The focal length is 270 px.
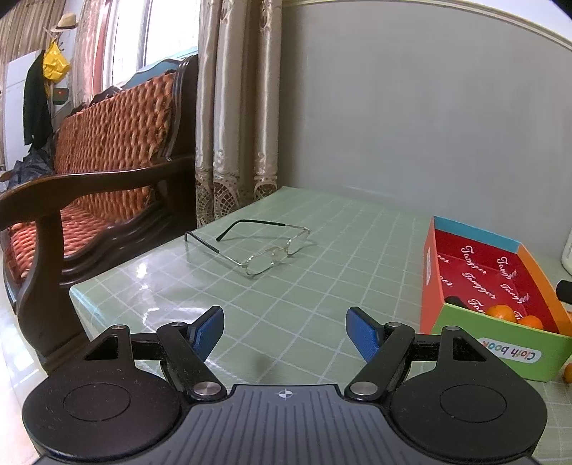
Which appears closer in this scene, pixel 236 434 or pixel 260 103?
pixel 236 434

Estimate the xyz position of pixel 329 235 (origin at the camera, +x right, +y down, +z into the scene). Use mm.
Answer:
(68, -19, 417)

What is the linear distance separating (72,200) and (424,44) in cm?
84.0

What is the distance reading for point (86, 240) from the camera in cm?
63.6

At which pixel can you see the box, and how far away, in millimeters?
[493, 343], 162 millimeters

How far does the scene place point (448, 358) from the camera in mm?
68

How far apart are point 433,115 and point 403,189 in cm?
19.4

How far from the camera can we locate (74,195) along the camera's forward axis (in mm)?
415

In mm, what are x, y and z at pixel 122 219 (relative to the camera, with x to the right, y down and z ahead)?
(-563, -98, 797)

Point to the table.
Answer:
(321, 250)

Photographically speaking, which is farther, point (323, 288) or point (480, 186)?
point (480, 186)

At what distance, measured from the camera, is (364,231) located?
44.2 cm

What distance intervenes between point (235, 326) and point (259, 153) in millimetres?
530

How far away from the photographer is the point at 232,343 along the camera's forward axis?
0.691 feet

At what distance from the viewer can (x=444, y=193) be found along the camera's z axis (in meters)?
0.533

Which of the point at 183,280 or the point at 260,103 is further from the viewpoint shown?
the point at 260,103

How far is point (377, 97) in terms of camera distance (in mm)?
529

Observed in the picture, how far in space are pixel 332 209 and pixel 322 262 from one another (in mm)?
223

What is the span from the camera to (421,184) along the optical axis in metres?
0.555
